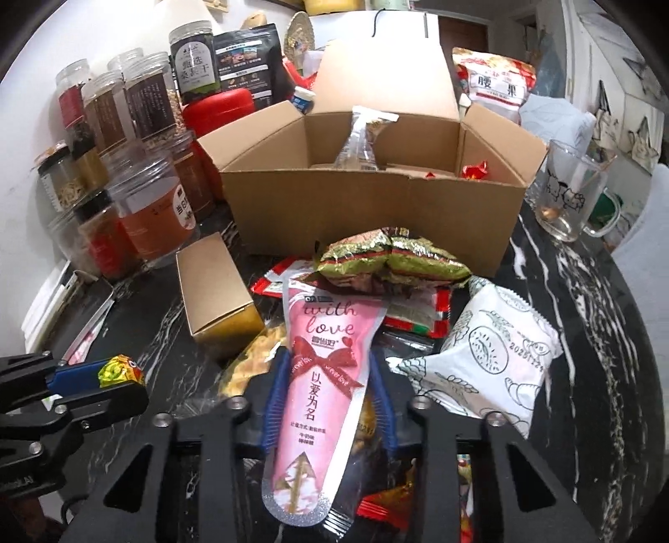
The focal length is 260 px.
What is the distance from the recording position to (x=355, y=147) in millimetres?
294

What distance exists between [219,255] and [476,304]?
0.179 m

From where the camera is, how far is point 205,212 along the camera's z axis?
306 millimetres

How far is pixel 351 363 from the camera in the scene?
11.5 centimetres

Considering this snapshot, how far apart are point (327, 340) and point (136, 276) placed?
0.257 metres

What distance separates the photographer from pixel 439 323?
15.1 cm

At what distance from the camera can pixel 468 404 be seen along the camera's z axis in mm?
101

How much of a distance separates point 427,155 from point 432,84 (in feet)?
0.427

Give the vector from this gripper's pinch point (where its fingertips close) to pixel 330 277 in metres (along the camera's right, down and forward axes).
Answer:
(0.000, -0.041, 0.011)

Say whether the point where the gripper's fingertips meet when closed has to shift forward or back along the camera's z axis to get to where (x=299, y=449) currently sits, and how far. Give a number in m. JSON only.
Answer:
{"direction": "back", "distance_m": 0.042}

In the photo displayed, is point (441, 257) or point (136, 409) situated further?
point (441, 257)

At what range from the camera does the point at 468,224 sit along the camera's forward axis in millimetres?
160

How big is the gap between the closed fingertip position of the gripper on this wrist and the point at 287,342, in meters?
0.024

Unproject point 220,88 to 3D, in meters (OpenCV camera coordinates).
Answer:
(-0.140, -0.253, 0.237)

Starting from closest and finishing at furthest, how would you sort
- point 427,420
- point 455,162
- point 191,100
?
point 427,420
point 191,100
point 455,162

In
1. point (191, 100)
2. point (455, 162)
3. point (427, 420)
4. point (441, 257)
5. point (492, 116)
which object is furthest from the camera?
point (455, 162)

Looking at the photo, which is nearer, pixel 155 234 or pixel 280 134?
pixel 155 234

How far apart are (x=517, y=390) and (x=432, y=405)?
61mm

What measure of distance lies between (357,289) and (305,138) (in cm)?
30.4

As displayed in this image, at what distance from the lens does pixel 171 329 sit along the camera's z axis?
0.609 feet

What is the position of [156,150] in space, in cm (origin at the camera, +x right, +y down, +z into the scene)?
(-20.1, -15.7, 22.0)

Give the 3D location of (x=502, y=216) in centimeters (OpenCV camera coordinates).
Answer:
(12.4, -4.9, 14.9)

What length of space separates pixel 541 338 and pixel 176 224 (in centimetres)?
32.0

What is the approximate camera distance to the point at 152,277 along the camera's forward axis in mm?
235

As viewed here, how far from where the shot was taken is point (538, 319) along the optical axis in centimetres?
11.6

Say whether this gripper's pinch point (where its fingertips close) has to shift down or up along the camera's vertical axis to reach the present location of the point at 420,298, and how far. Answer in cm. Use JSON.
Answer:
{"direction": "up", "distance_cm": 2.8}

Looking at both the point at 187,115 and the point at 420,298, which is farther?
the point at 187,115
